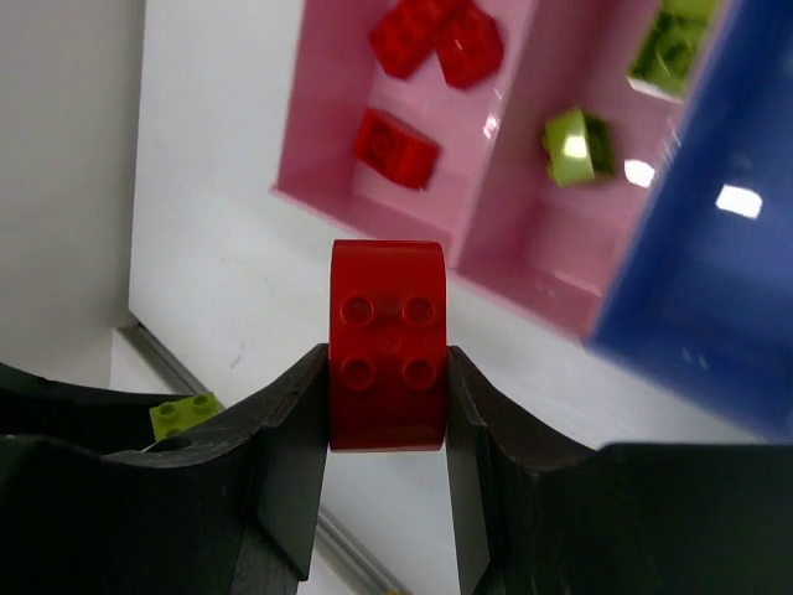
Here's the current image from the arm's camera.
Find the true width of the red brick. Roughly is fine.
Around 3 cm.
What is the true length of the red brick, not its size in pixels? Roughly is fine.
Around 6 cm.
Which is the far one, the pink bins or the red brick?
The pink bins.
